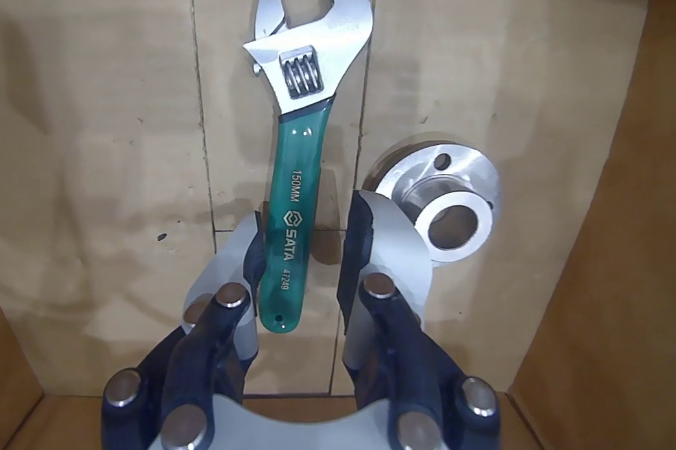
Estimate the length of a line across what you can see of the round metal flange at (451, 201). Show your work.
True size ≈ 5.0 cm
Opposite edges: (404, 148), (486, 239)
Apparent size = √((486 − 404)² + (239 − 148)²) = 122 px
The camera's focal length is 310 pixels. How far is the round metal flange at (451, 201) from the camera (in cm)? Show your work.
Depth = focal length × true size ÷ apparent size = 310 × 5.0 ÷ 122 = 12.7 cm
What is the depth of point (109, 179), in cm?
12.6
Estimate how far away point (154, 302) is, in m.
0.149
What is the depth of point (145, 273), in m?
0.143
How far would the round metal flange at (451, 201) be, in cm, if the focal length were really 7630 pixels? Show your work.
Depth = focal length × true size ÷ apparent size = 7630 × 5.0 ÷ 122 = 312.7 cm
